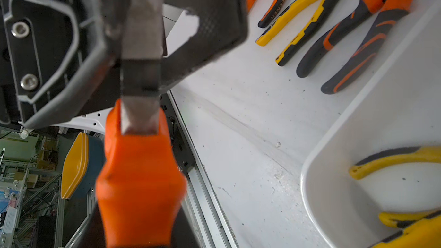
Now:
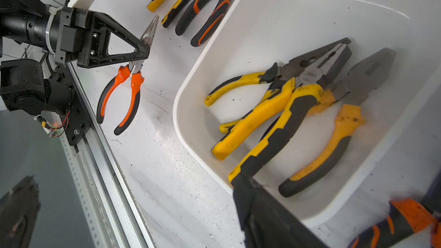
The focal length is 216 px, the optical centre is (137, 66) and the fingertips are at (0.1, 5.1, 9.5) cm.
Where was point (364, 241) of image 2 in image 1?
out of view
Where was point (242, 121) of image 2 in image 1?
[427, 222]
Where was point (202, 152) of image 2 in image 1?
out of view
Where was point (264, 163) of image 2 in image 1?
out of view
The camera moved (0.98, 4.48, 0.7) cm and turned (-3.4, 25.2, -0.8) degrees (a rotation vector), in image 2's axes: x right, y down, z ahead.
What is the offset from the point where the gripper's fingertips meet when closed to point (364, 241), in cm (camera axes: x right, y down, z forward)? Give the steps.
Match in image 1: out of view, so can't triangulate
Depth ≈ 18.2 cm
Right of the camera ≈ 19.2 cm
Down from the camera ≈ 13.8 cm
Offset = (right, down, depth) - fingertips = (19.2, 13.8, 18.2) - (0.1, 5.1, 9.5) = (19.1, 8.7, 8.7) cm
Between the fingers? no
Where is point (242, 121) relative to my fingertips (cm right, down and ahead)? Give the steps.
Match in image 1: (427, 222)
Lens distortion: small, but non-square pixels can throw off triangulation
Depth ≈ 24.7 cm
Right of the camera ≈ 12.1 cm
Down from the camera ≈ 5.9 cm
Offset = (right, down, depth) - fingertips = (12.1, 5.9, 24.7) - (0.1, 5.1, 9.5) = (12.0, 0.8, 15.2) cm
Between the fingers? no
